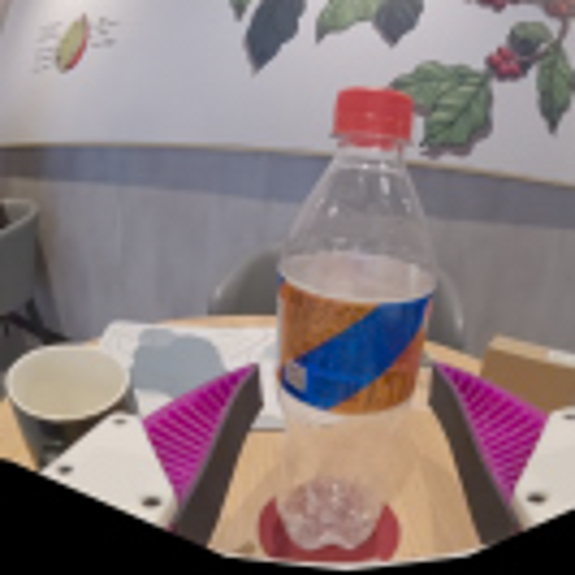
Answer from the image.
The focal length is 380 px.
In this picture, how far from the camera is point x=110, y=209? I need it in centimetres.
143.5

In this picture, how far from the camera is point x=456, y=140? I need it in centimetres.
103.0

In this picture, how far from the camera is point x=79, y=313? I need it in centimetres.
165.2

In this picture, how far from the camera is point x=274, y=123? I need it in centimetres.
114.2

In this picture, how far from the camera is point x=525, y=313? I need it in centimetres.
118.2

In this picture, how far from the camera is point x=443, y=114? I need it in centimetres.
101.3

